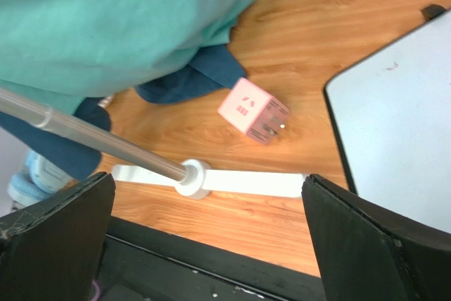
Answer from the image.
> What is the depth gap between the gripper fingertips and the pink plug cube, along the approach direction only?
Roughly 8.4 inches.
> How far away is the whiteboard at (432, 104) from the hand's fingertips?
Roughly 8.4 inches.
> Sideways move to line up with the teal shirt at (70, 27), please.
Left 6.5 inches.
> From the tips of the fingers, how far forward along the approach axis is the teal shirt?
Roughly 10.9 inches.
